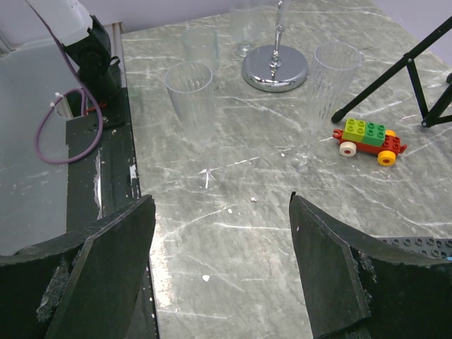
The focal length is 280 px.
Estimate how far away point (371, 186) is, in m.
0.455
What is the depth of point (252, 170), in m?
0.480
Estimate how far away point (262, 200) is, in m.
0.448
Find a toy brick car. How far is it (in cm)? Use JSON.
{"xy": [360, 135], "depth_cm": 45.8}
